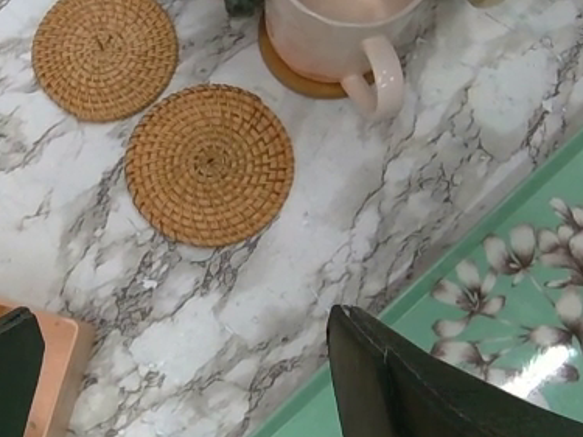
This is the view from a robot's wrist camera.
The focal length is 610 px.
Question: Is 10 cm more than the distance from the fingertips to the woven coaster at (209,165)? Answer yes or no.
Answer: no

